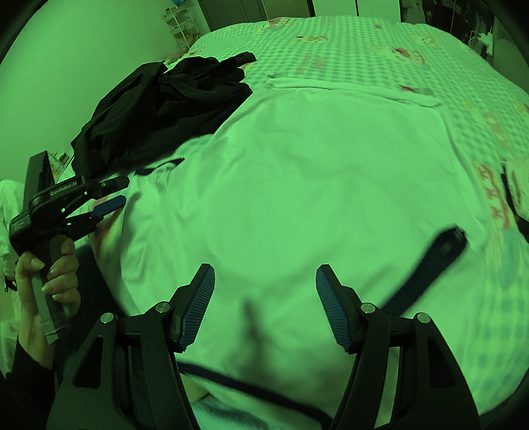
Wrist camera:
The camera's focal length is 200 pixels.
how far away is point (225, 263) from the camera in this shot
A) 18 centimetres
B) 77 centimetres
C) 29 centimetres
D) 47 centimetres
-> A
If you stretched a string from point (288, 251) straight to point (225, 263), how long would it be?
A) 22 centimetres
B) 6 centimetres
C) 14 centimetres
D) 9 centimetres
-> B
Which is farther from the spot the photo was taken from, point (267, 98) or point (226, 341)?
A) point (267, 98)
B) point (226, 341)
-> A
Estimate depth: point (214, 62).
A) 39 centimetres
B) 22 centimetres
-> A
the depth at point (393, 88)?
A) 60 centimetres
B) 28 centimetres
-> B
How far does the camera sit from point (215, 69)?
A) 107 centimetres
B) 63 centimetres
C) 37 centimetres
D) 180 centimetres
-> C
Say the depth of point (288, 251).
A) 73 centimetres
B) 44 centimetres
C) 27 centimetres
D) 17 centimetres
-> D
